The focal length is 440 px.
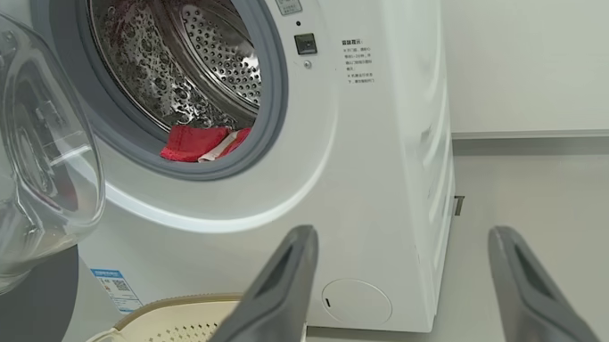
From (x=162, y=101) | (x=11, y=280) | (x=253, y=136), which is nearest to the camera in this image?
(x=11, y=280)

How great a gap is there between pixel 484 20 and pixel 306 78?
578 mm

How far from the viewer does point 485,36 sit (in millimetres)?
884

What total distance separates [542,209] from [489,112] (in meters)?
0.270

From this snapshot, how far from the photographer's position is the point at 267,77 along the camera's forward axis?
1.590 feet

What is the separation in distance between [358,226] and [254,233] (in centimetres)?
14.4

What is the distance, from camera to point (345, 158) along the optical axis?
1.602 ft

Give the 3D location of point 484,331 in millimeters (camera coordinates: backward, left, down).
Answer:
(-593, -256, 232)

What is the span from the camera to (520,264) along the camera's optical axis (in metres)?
0.087

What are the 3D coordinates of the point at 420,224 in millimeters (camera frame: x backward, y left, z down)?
(-529, -141, 66)

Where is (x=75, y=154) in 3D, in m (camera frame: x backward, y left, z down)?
(-0.451, 0.209, -0.014)

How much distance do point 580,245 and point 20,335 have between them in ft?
2.522

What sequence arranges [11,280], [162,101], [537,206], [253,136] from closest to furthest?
[11,280], [253,136], [162,101], [537,206]

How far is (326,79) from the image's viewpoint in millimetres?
460

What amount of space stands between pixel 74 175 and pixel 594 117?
95.1 cm

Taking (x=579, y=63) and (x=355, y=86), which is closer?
(x=355, y=86)

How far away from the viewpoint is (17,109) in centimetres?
41.8

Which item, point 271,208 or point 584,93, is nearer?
point 271,208

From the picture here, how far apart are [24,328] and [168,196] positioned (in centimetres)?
25.5

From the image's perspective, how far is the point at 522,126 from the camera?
95.3 cm

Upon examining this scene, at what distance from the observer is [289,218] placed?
0.557 metres

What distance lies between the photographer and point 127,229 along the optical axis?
0.674 m

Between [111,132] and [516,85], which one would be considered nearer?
[111,132]
